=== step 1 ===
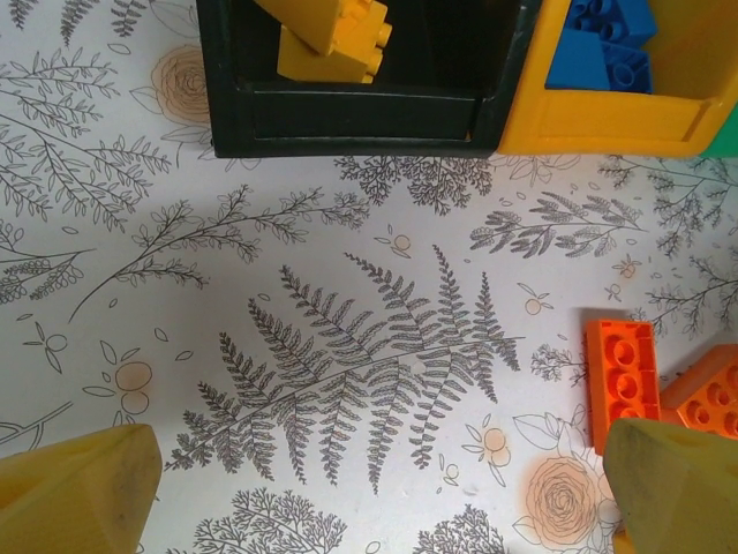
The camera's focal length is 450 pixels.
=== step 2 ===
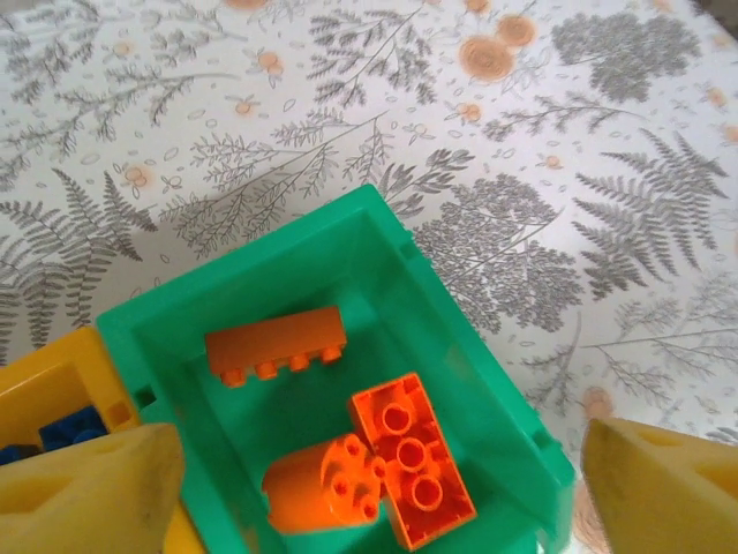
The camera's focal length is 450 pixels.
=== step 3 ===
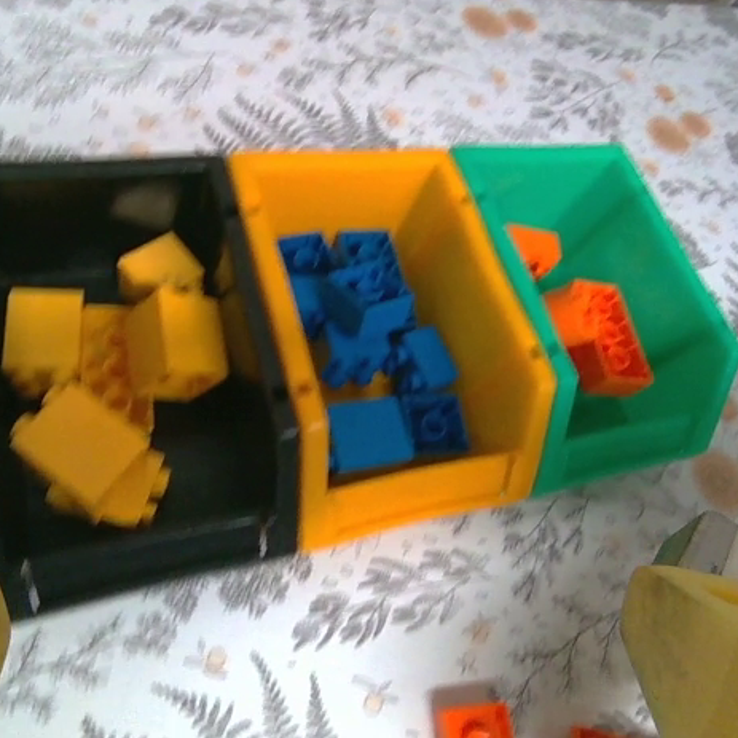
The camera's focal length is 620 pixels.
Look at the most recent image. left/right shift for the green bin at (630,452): right 169 mm
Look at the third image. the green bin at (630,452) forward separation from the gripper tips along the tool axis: 203 mm
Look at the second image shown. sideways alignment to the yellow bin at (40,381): left 118 mm
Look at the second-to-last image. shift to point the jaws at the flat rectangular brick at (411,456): right 15 mm; down 81 mm
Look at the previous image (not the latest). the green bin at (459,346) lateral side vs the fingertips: right
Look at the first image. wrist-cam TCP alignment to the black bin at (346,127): left 13 mm; up 48 mm
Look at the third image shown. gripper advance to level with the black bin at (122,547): 115 mm
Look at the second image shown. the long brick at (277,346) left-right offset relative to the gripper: left 46 mm
